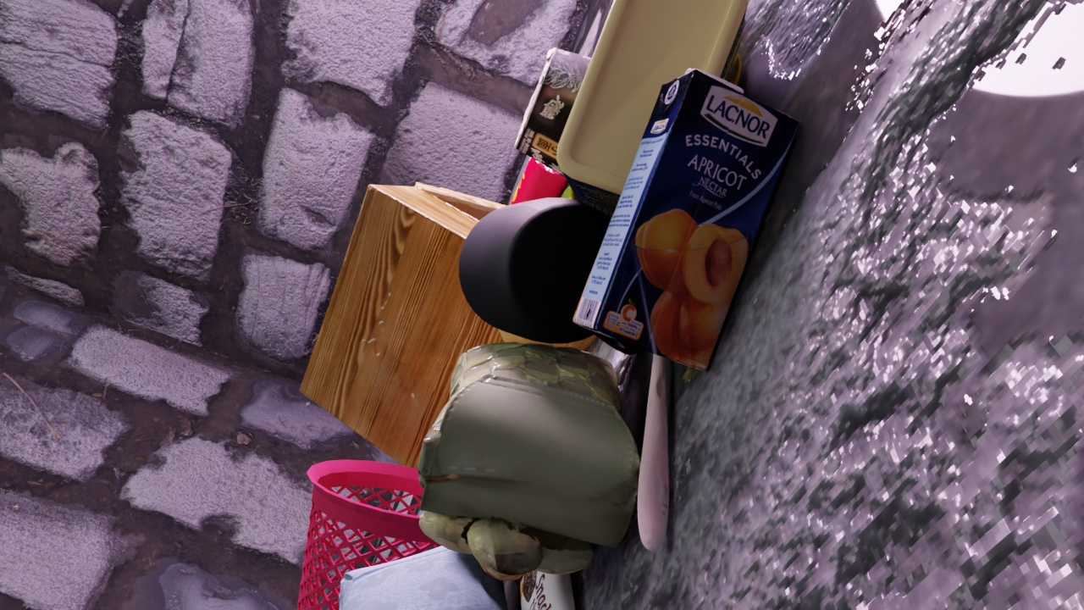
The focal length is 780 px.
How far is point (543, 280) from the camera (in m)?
0.429
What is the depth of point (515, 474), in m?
0.389
